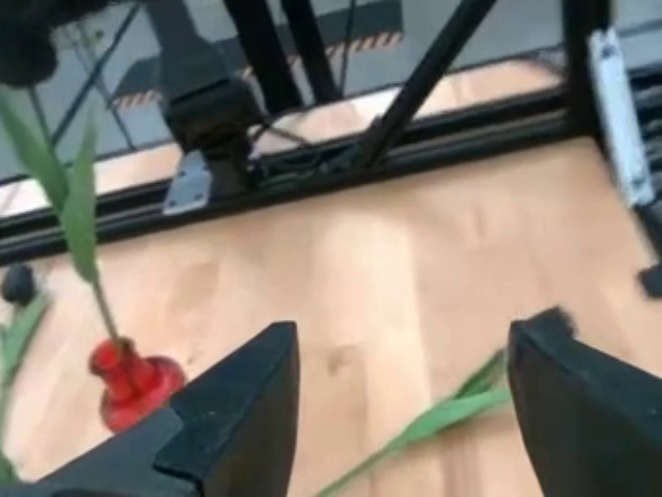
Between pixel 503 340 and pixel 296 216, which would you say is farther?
pixel 296 216

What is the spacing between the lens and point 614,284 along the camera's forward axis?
0.474m

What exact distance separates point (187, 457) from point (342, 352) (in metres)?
0.444

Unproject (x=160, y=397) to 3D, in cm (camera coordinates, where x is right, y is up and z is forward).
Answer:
(-10.8, -9.4, 39.9)

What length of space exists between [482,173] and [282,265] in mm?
215

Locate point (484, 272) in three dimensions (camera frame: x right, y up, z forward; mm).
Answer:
(128, -20, 521)

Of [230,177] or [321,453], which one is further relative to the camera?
[230,177]

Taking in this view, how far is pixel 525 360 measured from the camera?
98 mm

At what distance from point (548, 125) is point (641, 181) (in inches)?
4.66

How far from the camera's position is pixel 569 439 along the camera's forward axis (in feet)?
0.269

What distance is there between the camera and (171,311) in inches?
23.53

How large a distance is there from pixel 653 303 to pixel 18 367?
55.9cm

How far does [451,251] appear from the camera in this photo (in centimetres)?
54.8

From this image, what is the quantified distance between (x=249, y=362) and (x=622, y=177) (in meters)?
0.523

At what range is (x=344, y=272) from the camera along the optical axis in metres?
0.569

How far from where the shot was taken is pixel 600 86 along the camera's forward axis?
1.789 feet

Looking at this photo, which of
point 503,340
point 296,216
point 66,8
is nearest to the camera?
point 66,8

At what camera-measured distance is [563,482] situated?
0.085 metres

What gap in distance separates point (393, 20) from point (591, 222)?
2.698m

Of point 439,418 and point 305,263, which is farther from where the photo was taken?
point 305,263

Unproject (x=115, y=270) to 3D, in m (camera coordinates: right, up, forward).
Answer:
(-0.228, -0.024, 0.671)

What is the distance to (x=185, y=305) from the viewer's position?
597 mm

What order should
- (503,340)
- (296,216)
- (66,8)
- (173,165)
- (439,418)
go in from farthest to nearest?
(173,165) → (296,216) → (503,340) → (439,418) → (66,8)
